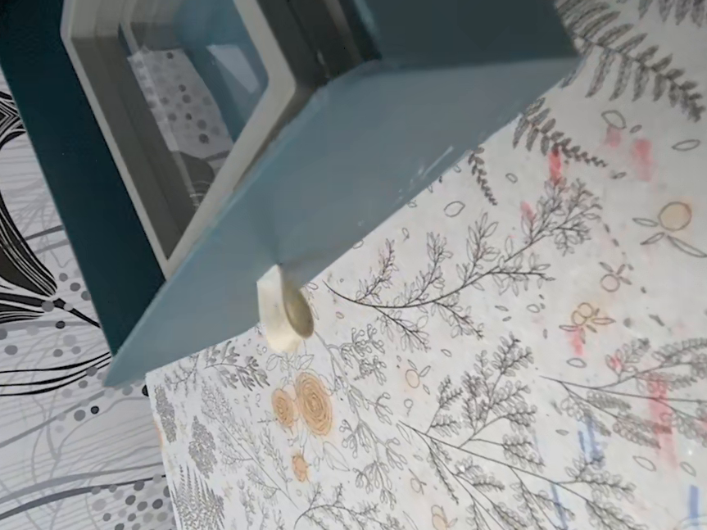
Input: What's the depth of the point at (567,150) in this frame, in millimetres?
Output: About 195 millimetres.
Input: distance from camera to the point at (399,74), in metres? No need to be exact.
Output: About 0.09 metres.
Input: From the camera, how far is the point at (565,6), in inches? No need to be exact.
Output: About 7 inches.
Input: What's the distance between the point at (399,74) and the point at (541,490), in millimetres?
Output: About 190 millimetres.
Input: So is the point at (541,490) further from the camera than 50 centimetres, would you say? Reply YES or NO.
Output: NO.
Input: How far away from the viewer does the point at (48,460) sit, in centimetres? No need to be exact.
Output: About 62 centimetres.
